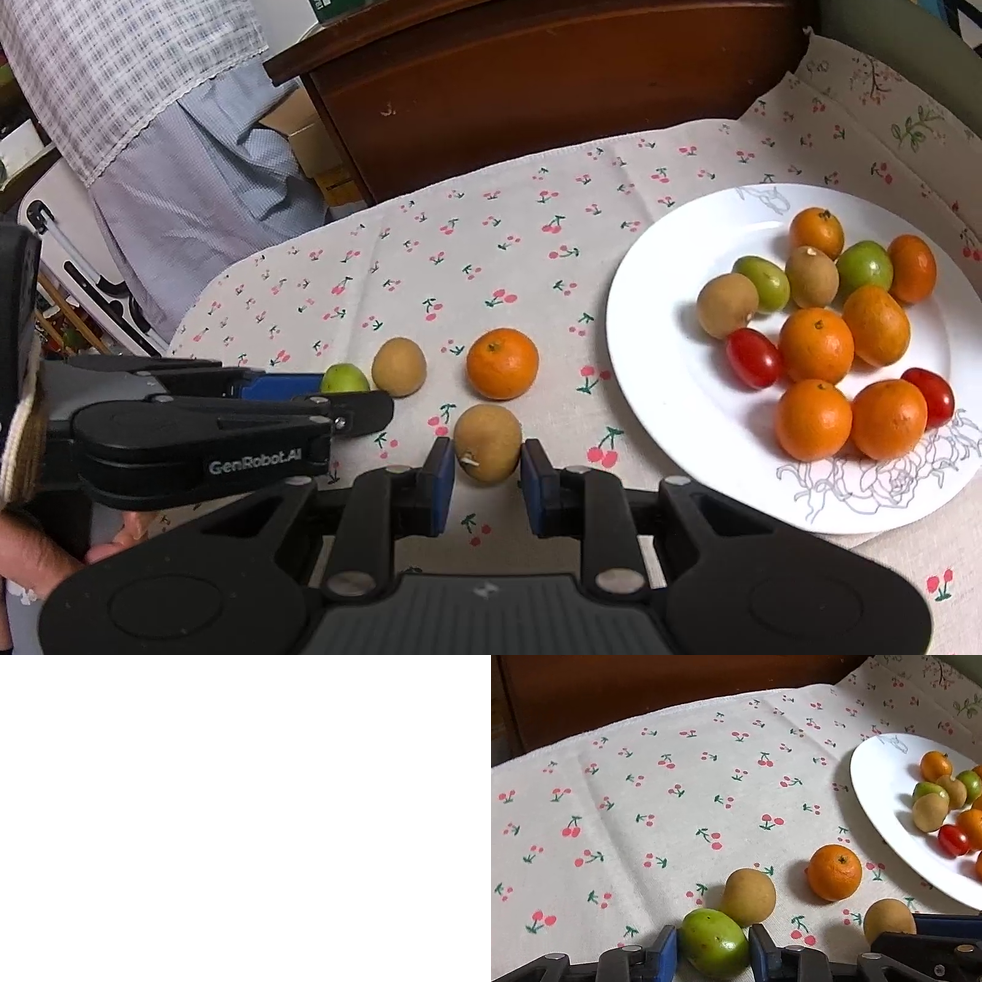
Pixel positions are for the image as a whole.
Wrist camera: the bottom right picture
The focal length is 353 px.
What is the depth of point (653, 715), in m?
0.299
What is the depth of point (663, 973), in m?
0.112
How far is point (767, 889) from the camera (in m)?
0.172
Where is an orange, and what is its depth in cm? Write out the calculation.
Location: (834, 871)
Opposite edges: (813, 853), (853, 893)
Size in pixels = √((853 - 813)² + (893 - 853)²) = 57 px
Actual size ≈ 3.1 cm
Depth = focal length × actual size / size in pixels = 353 × 3.1 / 57 = 19.2 cm
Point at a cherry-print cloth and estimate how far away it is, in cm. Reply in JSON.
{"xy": [620, 830], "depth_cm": 21.5}
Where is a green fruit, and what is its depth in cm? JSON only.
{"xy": [714, 949], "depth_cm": 14.7}
